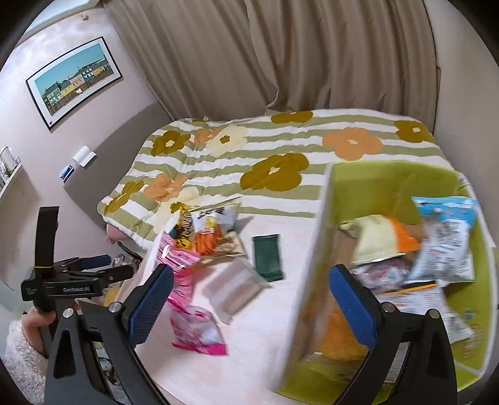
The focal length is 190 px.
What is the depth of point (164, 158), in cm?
111.1
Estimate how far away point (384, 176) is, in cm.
24.3
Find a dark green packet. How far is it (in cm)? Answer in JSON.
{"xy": [265, 246], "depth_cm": 35.1}
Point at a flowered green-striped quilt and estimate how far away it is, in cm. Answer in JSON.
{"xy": [273, 160], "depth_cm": 83.4}
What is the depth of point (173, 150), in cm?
115.3
